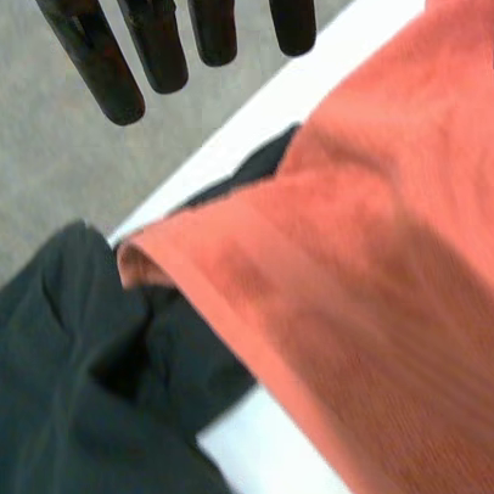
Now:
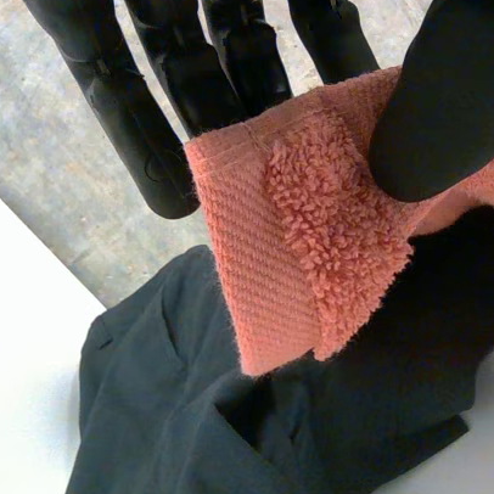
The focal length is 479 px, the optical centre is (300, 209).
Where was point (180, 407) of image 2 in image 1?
[68, 376]
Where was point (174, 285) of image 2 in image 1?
[53, 263]
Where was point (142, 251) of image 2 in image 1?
[19, 229]
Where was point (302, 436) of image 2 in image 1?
[172, 380]
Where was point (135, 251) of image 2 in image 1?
[11, 230]
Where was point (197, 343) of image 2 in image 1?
[80, 317]
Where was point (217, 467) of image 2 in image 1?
[94, 420]
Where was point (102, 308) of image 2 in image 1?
out of view
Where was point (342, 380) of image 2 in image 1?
[198, 332]
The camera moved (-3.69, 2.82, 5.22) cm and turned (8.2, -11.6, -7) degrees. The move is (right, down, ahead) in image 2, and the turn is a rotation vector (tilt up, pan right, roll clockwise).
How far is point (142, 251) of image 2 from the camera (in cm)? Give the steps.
In image 1: (19, 229)
Lens distortion: small
Without the rotation = (19, 229) rotated by (-8.2, 11.6, 7) degrees = (130, 267)
Shift in y = 267 - 251 = 16 px
Pixels from centre = 267 - 209 = 58 px
Depth = (focal length · move down - pixels from centre · move ahead) / shift = (479 · 2.82 - 58 · 5.22) / 16 = (1350.78 - 302.76) / 16 = 1048.02 / 16 = 65.5 cm
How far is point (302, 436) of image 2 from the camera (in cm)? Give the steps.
In image 1: (172, 380)
Lens distortion: small
Without the rotation = (172, 380) rotated by (-8.2, 11.6, 7) degrees = (243, 442)
Shift in x = 243 - 302 = -59 px
Pixels from centre = 243 - 300 = -57 px
Depth = (focal length · move right - pixels from centre · move ahead) / shift = (479 · (-3.69) - (-57) · 5.22) / (-59) = (-1767.51 - (-297.54)) / (-59) = -1469.97 / (-59) = 24.9 cm
